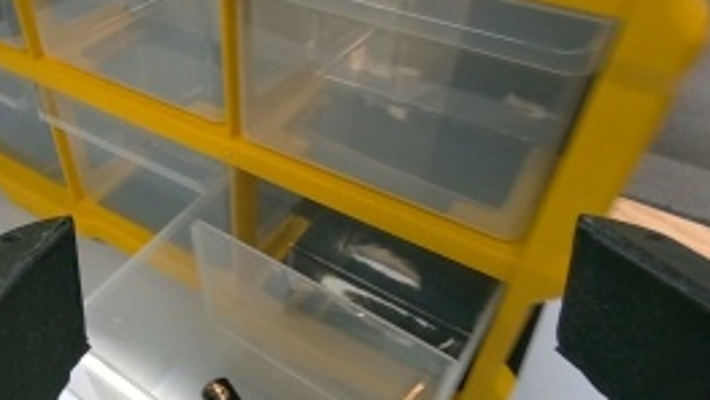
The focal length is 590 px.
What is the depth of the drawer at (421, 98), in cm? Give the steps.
Actual span: about 11.2 cm
Edge pixels: (240, 57), (567, 132)
Span in pixels = sqrt((567 - 240)^2 + (132 - 57)^2) = 335 px
Depth = focal length * actual span / span in pixels = 590 * 11.2 / 335 = 19.7 cm
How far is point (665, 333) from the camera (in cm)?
7.7
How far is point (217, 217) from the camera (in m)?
0.256
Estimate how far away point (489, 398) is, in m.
0.236
